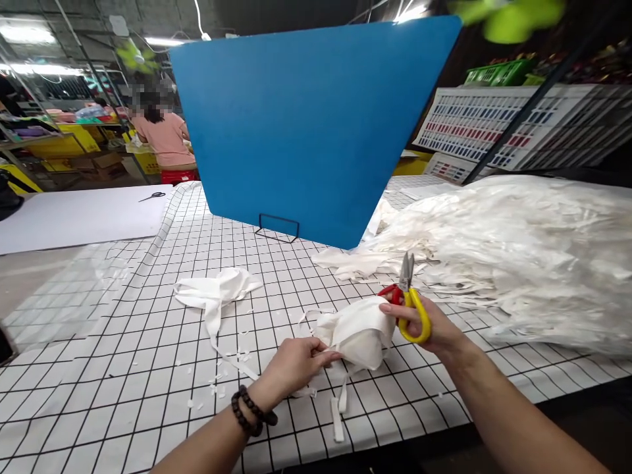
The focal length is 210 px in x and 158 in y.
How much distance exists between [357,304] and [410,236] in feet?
1.371

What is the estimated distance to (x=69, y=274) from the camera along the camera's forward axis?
0.473 meters

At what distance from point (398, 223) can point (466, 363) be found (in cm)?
47.7

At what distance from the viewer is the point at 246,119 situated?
0.489m

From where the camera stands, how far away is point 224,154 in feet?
1.828

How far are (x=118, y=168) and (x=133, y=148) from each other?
108.0 centimetres

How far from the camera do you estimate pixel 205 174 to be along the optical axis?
0.645 m

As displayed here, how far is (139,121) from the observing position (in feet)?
5.077

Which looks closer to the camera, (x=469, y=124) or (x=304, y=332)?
(x=304, y=332)

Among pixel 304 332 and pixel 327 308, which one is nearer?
pixel 304 332

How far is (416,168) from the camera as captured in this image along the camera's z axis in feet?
5.986

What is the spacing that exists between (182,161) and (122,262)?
1553 millimetres

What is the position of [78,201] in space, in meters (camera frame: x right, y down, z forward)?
(-1.027, -0.203, 0.752)

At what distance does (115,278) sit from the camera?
18.77 inches

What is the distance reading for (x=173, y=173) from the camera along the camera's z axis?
72.22 inches

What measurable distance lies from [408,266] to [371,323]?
12.7 cm

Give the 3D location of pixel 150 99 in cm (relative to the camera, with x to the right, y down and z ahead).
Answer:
(-128.5, -142.7, 144.7)

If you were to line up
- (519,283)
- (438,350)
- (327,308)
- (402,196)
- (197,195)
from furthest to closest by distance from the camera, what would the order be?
1. (402,196)
2. (197,195)
3. (519,283)
4. (327,308)
5. (438,350)

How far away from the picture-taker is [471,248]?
1.956 feet

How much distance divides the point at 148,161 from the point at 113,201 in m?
2.731

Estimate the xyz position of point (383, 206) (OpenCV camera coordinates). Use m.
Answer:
(0.240, -0.148, 0.802)

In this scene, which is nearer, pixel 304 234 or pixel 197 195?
pixel 304 234

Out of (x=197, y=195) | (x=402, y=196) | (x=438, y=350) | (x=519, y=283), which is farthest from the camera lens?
(x=402, y=196)
